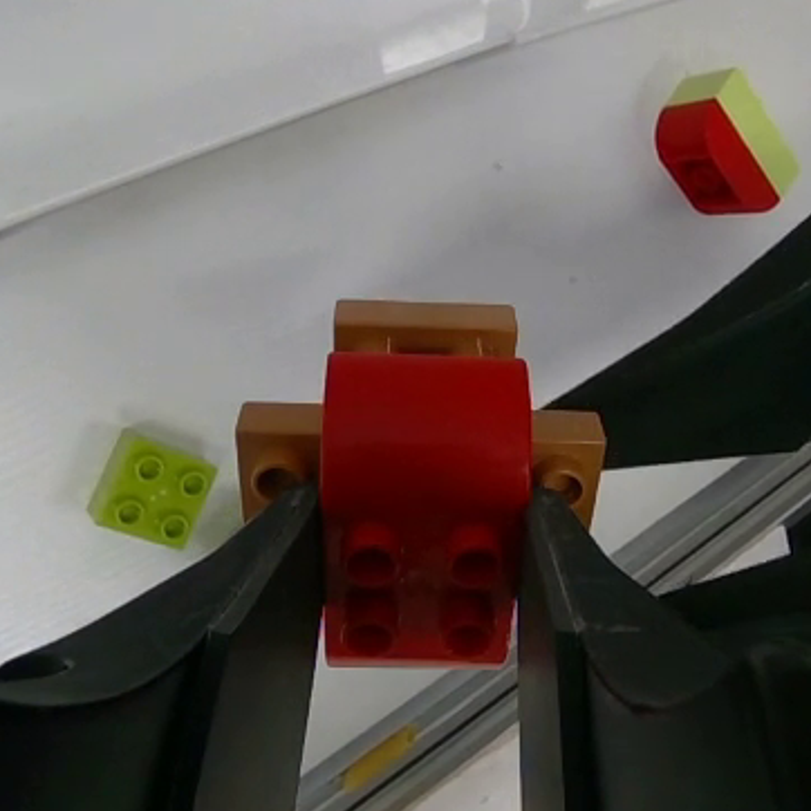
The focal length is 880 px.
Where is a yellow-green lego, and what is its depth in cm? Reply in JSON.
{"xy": [153, 491], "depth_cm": 29.6}
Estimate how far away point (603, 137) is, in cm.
39.1
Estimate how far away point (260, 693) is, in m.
0.10
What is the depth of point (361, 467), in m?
0.13
